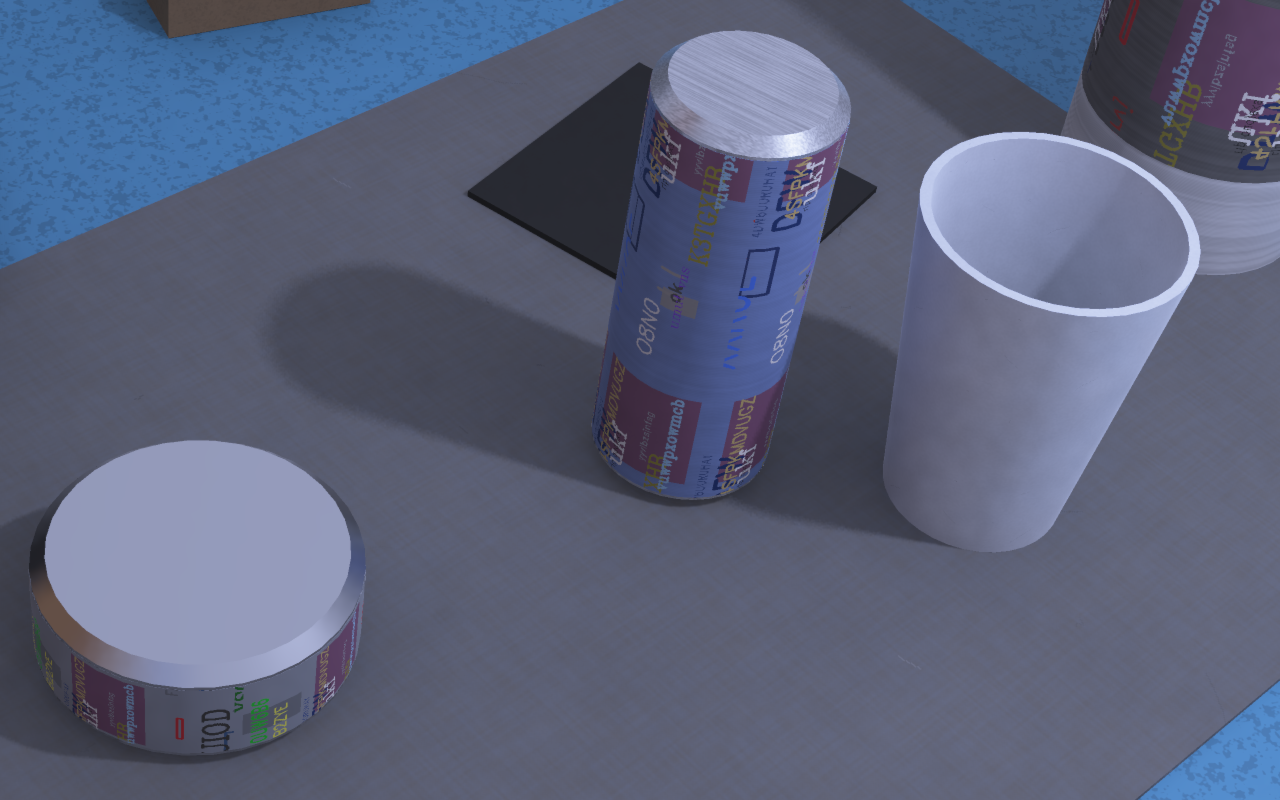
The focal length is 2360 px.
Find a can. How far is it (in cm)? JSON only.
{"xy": [716, 260], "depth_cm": 61.9}
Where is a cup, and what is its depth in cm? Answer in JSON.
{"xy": [1011, 357], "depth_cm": 62.5}
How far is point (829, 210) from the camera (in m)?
0.790
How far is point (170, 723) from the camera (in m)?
0.585
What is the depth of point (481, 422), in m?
0.699
